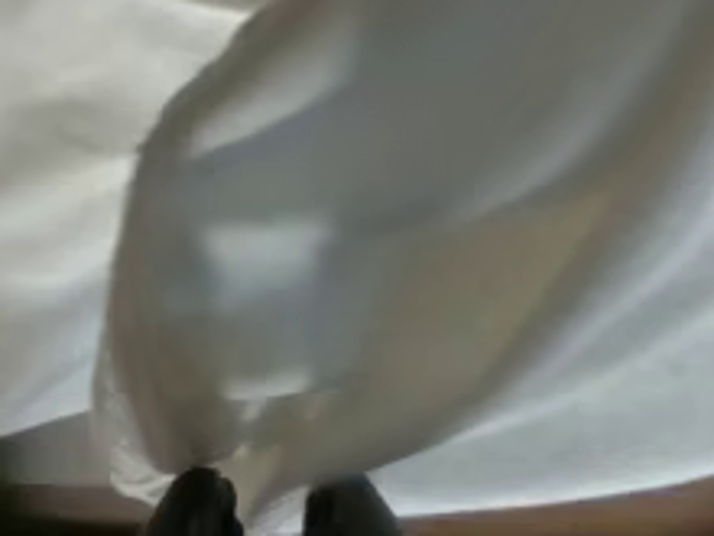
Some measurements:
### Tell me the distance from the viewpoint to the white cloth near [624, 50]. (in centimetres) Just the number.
10.2

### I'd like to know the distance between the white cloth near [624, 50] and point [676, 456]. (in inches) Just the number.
3.5

